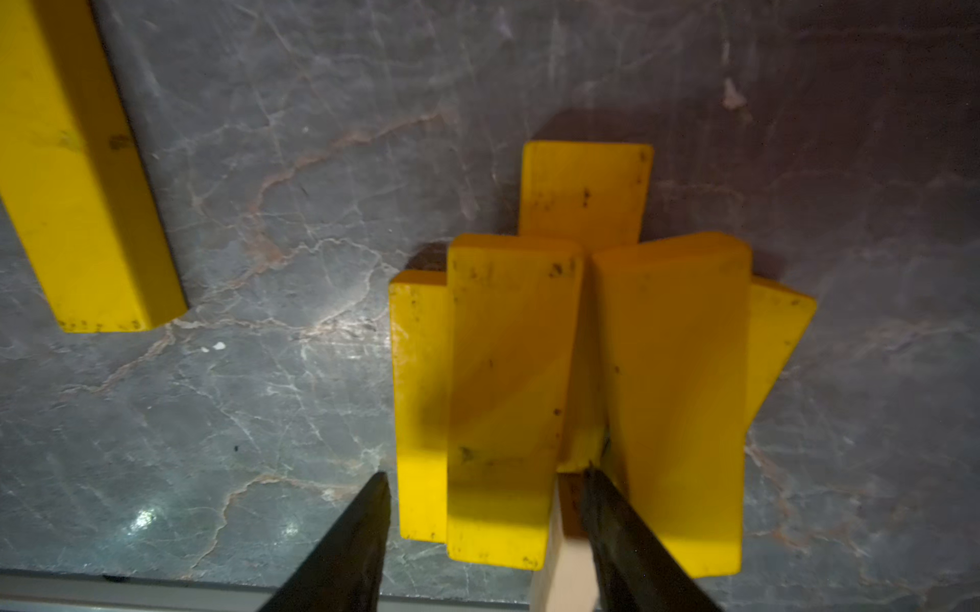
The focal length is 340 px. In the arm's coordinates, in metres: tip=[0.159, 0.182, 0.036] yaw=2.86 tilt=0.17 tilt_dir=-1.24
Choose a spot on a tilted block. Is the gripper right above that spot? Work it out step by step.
Tilted block: pixel (675, 396)
Going straight down, the gripper lands at: (487, 491)
Offset right in the image ≈ 0.045 m
Offset up in the image ≈ 0.032 m
Image right, in the arm's axes = (cos(yaw), sin(yaw)) = (cos(2.86), sin(2.86)) = (-0.961, 0.278)
Image up, in the arm's axes = (-sin(yaw), cos(yaw)) = (-0.278, -0.961)
Move = offset right · image right + offset up · image up = 0.045 · (-0.961, 0.278) + 0.032 · (-0.278, -0.961) = (-0.052, -0.018) m
Target = tip + move = (0.159, 0.182) + (-0.052, -0.018) = (0.107, 0.164) m
Distance to move = √((-0.052)² + (-0.018)²) = 0.055 m
Lined up (within 0.02 m)? 0.055 ≥ 0.02, so no
